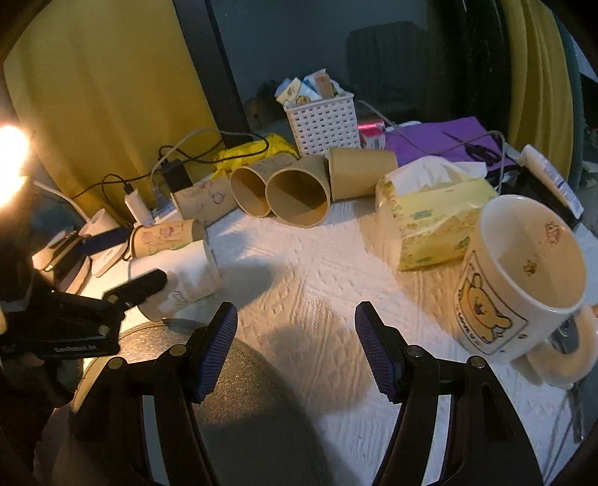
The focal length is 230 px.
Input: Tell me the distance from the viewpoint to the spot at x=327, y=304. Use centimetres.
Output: Roughly 18.7 centimetres.
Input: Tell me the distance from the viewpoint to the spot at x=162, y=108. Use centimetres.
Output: Roughly 27.1 centimetres.
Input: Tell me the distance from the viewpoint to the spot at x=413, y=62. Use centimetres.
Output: Roughly 50.7 centimetres.
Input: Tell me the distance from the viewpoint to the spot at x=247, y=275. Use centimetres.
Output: Roughly 23.2 centimetres.
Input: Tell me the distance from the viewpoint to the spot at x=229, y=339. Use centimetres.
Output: Roughly 10.2 centimetres.
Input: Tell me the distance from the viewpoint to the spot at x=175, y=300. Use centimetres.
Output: Roughly 18.7 centimetres.
